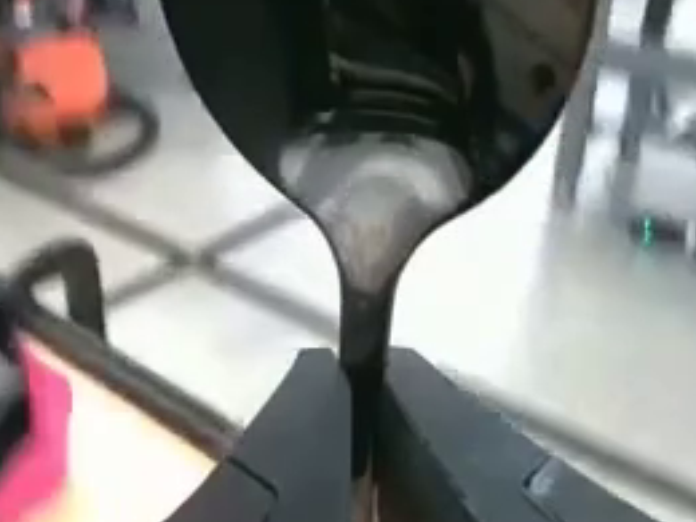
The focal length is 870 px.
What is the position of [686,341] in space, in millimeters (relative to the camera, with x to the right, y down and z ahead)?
(824, 195, 2213)

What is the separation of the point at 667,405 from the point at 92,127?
2186 mm

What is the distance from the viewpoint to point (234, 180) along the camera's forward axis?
2878 mm

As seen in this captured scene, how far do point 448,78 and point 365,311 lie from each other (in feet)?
0.089

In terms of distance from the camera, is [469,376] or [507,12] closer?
[507,12]

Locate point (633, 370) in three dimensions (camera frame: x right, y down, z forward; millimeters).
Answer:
(657, 254, 2091)

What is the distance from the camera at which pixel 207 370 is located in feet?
6.454

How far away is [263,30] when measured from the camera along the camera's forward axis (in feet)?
0.307

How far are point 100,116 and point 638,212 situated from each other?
6.272 feet

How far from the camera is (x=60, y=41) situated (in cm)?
288.2

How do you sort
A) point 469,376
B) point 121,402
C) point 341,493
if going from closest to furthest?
point 341,493
point 121,402
point 469,376

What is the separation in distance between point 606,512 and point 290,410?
0.101 feet

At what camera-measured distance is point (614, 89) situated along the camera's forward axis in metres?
2.880

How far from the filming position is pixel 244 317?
2173 millimetres

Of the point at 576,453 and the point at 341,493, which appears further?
the point at 576,453

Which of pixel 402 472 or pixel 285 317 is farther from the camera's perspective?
pixel 285 317

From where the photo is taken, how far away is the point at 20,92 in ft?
9.300

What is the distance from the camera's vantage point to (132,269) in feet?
7.677

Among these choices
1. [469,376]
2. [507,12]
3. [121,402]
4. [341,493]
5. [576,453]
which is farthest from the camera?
[469,376]

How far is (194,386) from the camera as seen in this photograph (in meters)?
1.916

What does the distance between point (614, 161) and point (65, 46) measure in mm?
1952

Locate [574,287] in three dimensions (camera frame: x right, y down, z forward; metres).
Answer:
(0.603, 0.070, 2.406)

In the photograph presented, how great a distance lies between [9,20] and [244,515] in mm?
3148
